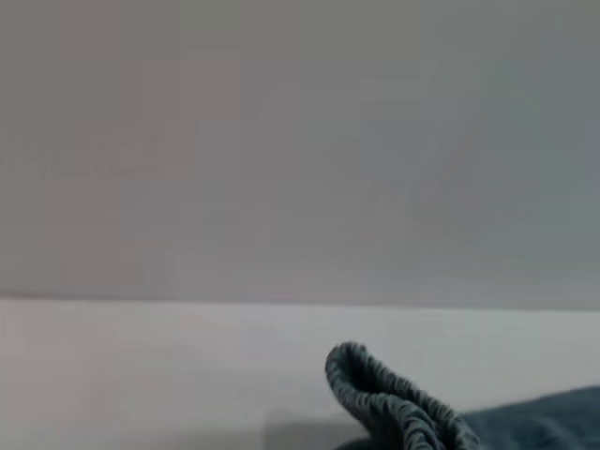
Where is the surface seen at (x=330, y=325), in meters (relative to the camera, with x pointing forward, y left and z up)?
(0.422, -0.027, -0.073)

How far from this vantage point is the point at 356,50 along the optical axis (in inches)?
13.48

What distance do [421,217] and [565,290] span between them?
18.0cm

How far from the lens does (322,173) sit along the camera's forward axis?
382 mm

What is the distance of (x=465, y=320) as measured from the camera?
470mm

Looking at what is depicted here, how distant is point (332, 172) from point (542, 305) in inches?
10.17

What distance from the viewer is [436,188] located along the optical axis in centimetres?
41.6

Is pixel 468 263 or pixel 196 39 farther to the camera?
pixel 468 263

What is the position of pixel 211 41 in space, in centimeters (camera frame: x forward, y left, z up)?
(31.8, 4.5, 10.3)

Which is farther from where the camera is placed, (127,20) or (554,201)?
(554,201)

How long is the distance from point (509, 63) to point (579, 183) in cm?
14.0

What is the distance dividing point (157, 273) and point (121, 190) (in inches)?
2.76

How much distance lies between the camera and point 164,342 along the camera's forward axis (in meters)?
0.368

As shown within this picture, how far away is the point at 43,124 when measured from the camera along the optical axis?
0.320 m

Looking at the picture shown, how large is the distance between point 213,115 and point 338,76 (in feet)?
0.262

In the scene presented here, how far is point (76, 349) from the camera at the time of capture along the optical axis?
1.138 ft

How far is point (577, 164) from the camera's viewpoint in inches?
17.62

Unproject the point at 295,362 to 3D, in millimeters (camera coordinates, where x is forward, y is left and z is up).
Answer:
(383, -2, -90)

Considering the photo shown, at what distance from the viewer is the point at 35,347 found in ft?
1.118

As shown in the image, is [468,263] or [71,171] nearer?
[71,171]

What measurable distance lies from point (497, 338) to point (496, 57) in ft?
0.724
